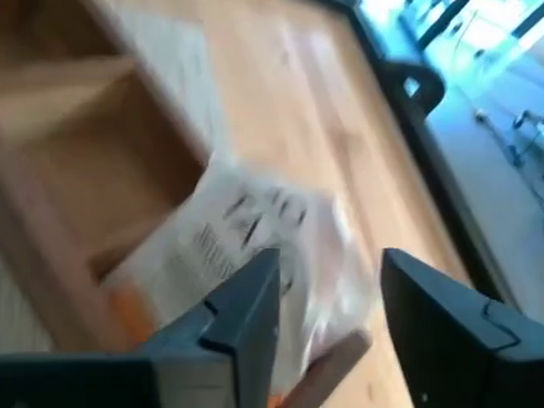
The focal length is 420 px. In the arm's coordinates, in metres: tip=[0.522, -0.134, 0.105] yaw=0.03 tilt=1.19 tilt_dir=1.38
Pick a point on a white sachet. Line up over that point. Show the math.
White sachet: at (228, 236)
Where the gripper would land: (201, 391)
Error right in the image ≈ -0.019 m, after correcting for the viewing angle (in raw pixels, the point is right of the landing spot)
Error up in the image ≈ 0.026 m
Image right, in the arm's axes = (cos(yaw), sin(yaw)) = (cos(0.03), sin(0.03)) = (1.000, 0.030)
Image up, in the arm's axes = (-sin(yaw), cos(yaw)) = (-0.030, 1.000)
Move = error right × image right + error up × image up = -0.019 × (1.000, 0.030) + 0.026 × (-0.030, 1.000) = (-0.020, 0.025) m
Target = tip + move = (0.522, -0.134) + (-0.020, 0.025) = (0.502, -0.109) m
Length of the move = √((-0.020)² + 0.025²) = 0.032 m
Lined up already (within 0.02 m)? 0.032 ≥ 0.02, so no
